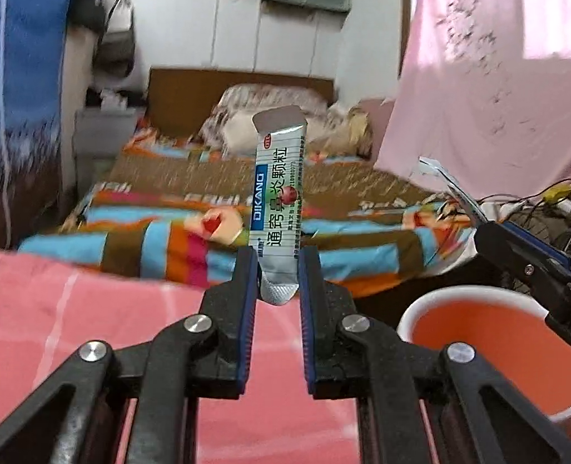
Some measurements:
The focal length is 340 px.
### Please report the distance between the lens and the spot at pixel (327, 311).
93 mm

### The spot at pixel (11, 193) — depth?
981 mm

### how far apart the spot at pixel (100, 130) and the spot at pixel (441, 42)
2039 mm

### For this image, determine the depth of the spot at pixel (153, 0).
1995 mm

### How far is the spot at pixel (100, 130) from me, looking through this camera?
1850 mm

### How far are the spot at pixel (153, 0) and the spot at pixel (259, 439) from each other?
2755 mm

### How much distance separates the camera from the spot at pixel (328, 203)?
1139 mm

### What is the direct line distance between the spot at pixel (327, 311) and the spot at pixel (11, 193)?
1371 mm

